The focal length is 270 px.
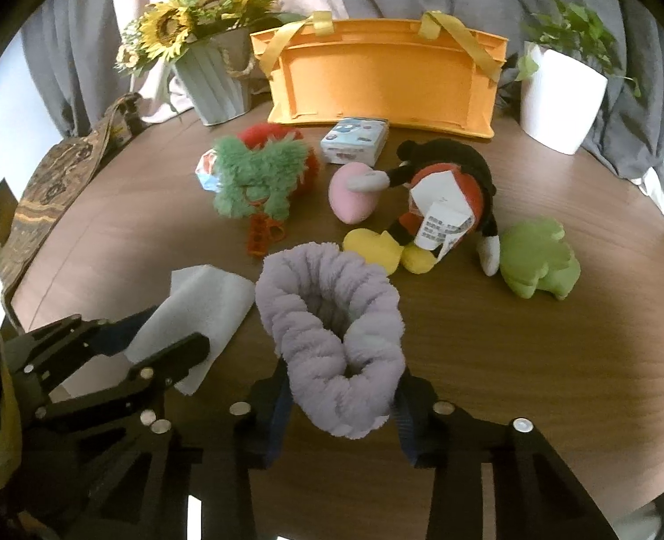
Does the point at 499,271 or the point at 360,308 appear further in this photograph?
the point at 499,271

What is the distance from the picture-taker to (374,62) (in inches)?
9.16

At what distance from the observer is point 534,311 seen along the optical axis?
0.137m

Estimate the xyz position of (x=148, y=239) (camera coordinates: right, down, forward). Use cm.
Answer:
(-17.7, -3.1, 22.1)

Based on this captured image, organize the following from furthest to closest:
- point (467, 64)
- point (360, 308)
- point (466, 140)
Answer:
point (466, 140), point (467, 64), point (360, 308)

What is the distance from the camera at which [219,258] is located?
0.190m

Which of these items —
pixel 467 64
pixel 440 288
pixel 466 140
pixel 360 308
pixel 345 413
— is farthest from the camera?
pixel 466 140

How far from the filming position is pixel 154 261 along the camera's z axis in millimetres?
200

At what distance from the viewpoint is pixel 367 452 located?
4.14 inches

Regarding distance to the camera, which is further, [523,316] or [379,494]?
[523,316]

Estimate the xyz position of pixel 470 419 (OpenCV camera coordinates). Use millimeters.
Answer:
(41, 44, 65)

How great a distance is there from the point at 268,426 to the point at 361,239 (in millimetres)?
115

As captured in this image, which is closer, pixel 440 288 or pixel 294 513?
pixel 294 513

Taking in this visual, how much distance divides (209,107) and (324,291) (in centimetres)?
42.4

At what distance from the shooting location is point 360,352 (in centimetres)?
8.9

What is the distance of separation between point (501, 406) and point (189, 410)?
16.7 centimetres

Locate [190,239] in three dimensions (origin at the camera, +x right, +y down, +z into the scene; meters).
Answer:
(-0.120, -0.026, 0.209)

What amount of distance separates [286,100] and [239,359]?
299 mm

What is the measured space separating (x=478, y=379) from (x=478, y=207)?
0.088m

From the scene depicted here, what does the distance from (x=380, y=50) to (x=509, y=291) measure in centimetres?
26.3

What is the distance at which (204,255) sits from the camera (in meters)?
0.195

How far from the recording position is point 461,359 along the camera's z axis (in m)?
0.127

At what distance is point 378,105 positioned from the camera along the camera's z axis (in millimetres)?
279
